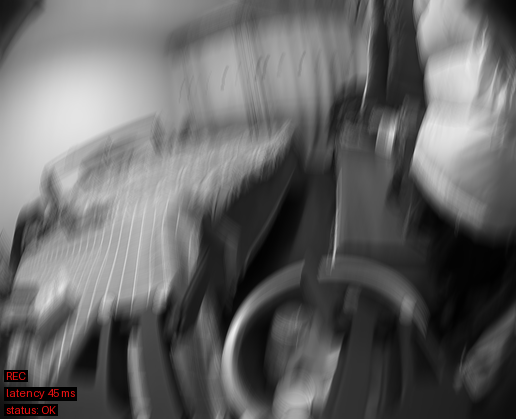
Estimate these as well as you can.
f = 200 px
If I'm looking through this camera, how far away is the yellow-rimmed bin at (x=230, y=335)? 19cm
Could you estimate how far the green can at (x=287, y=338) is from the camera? 22cm
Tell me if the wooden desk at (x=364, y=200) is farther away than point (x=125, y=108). no
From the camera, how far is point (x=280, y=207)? 189cm
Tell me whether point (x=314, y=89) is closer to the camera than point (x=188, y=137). yes
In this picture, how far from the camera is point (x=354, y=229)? 51cm
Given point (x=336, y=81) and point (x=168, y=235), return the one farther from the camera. point (x=336, y=81)
